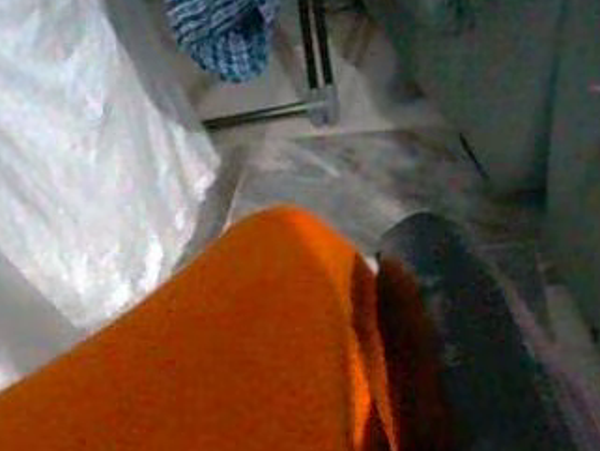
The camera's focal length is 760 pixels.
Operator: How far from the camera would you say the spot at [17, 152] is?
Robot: I'd say 81.4 centimetres.
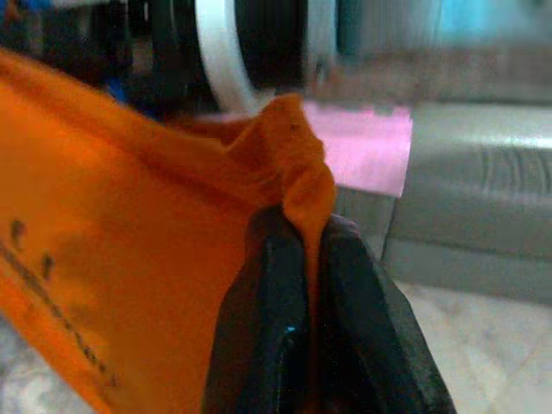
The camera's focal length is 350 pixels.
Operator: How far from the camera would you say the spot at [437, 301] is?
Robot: I'd say 96.8 centimetres.
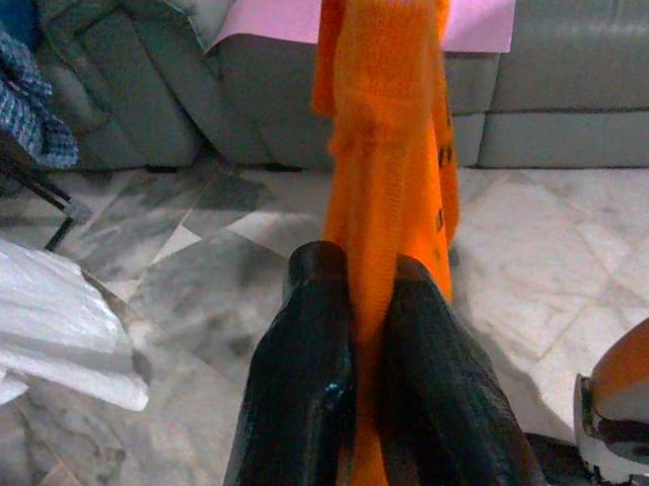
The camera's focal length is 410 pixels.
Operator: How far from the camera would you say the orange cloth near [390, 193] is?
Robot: I'd say 6.7 centimetres.
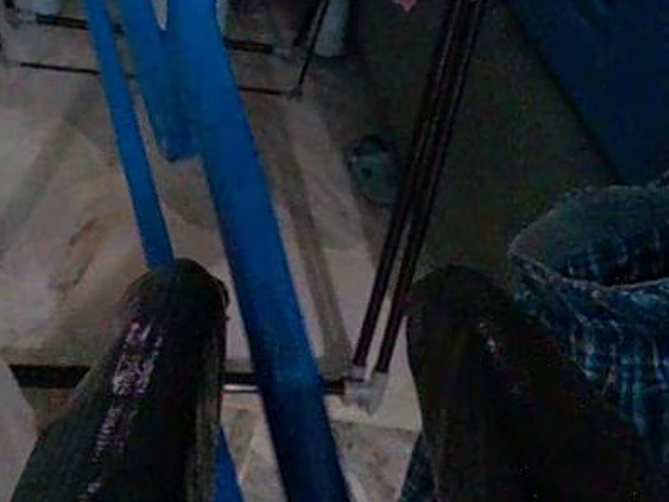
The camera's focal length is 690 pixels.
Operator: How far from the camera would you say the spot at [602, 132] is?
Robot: I'd say 67.4 centimetres.
